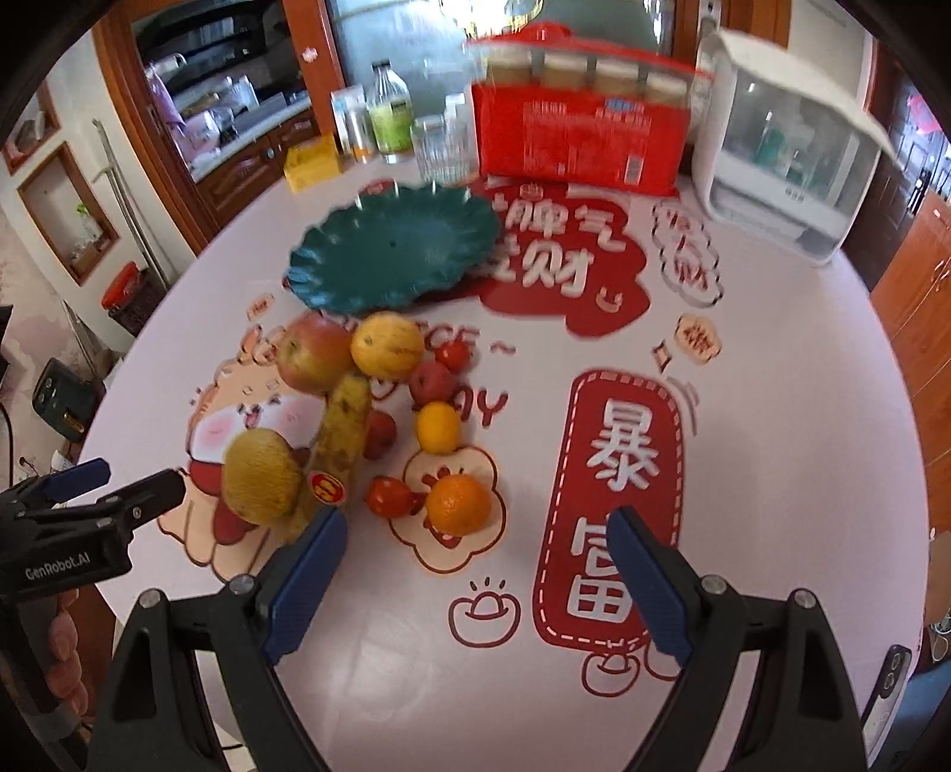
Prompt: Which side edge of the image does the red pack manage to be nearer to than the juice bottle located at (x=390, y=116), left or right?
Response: right

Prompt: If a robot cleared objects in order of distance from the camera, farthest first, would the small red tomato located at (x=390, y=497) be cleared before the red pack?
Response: no

